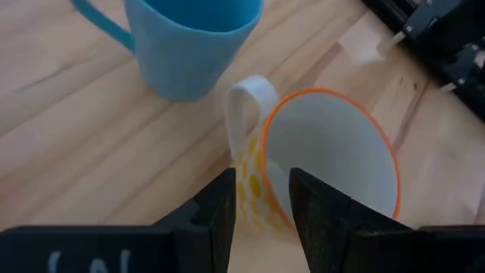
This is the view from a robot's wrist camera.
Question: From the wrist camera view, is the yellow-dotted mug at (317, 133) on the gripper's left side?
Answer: No.

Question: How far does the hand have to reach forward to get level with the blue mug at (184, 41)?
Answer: Approximately 5.4 cm.

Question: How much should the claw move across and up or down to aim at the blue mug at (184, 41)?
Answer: Left 4.5 cm and up 6.0 cm.

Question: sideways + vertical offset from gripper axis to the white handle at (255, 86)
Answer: Left 0.4 cm and up 3.6 cm.

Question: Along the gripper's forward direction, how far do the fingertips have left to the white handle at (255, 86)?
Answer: Approximately 4.7 cm.

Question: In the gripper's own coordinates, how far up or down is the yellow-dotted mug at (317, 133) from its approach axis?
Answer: Up 0.6 cm.

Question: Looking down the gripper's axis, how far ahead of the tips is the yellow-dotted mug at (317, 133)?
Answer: Approximately 5.1 cm.

